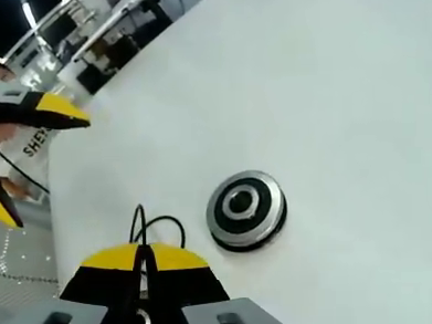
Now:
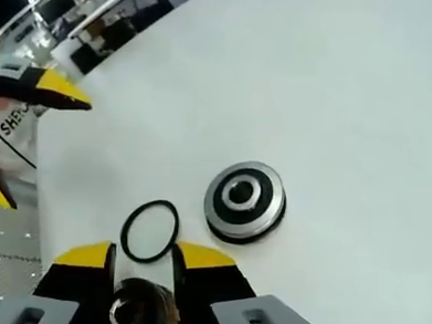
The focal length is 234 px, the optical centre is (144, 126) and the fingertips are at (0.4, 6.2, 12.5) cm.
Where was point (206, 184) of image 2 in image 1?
[207, 196]
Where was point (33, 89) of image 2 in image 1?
[33, 111]
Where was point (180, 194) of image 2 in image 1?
[184, 207]
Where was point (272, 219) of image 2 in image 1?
[272, 225]
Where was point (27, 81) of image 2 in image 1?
[27, 105]
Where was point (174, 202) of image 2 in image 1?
[178, 217]
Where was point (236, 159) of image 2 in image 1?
[235, 170]
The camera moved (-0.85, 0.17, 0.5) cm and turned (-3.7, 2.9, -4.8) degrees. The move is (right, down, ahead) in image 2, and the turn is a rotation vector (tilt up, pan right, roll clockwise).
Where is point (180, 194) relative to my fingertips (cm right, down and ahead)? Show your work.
Match in image 1: (184, 207)
Lens distortion: small
With the camera's turn undone = (184, 207) rotated by (3.7, -2.9, 4.8) degrees = (165, 192)
Shift in x = 165 - 180 = -15 px
Pixels from centre = 165 - 144 = 21 px
Depth = (focal length * move right - pixels from centre * move ahead) / shift = (234 * (-0.85) - 21 * 0.5) / (-15) = (-198.9 - 10.5) / (-15) = -209.4 / (-15) = 14.0 cm
Right of the camera: about 2.3 cm
Down from the camera: about 4.2 cm
From the fingertips = (right, down, depth) - fingertips = (2.3, 4.2, 14.0) - (0.4, 6.2, 12.5) = (1.9, -2.0, 1.5) cm
Between the fingers? no
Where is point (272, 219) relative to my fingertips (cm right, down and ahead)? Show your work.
Match in image 1: (272, 225)
Lens distortion: too large to triangulate
Estimated depth: about 8.9 cm
Right of the camera: about 5.8 cm
Down from the camera: about 4.2 cm
From the fingertips = (right, down, depth) - fingertips = (5.8, 4.2, 8.9) - (0.4, 6.2, 12.5) = (5.4, -2.0, -3.6) cm
Between the fingers? no
